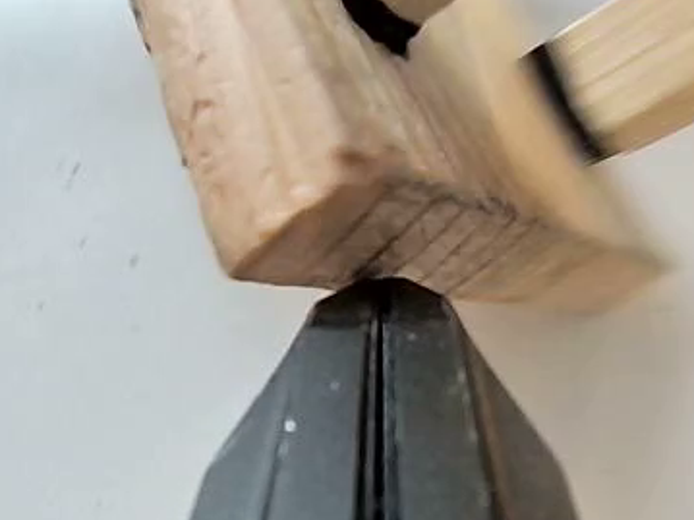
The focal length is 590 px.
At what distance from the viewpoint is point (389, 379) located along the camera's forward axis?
6.8cm

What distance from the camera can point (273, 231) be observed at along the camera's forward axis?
7.0cm

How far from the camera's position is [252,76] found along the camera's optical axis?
0.244ft

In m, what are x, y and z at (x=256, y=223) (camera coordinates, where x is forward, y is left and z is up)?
(0.071, 0.011, 0.004)

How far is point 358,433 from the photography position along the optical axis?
6.3 centimetres

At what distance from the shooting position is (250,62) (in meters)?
0.075

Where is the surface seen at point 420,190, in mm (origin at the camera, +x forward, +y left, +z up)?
(72, -9, 9)

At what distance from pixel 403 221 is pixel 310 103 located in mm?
19

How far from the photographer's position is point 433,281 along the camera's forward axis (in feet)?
0.323

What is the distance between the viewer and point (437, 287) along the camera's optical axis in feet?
0.334

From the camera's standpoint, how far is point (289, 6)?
0.074 metres

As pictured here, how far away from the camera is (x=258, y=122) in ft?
0.239

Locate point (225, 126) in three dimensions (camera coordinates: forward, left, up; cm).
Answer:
(7.6, 1.5, 1.7)

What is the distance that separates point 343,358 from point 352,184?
0.069 feet
